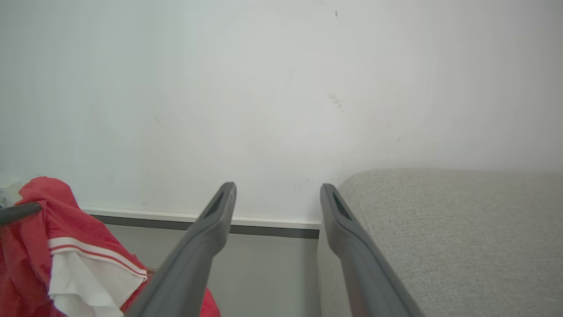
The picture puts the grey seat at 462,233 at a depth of 243 millimetres.
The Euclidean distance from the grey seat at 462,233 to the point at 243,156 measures 468 millimetres.
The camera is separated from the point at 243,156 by 570 millimetres.
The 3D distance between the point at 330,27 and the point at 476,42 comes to 293 millimetres.
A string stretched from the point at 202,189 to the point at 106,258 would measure 363 millimetres.
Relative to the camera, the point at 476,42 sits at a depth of 396 millimetres.
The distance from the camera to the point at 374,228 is 293 millimetres.
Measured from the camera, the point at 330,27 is 408 millimetres away.
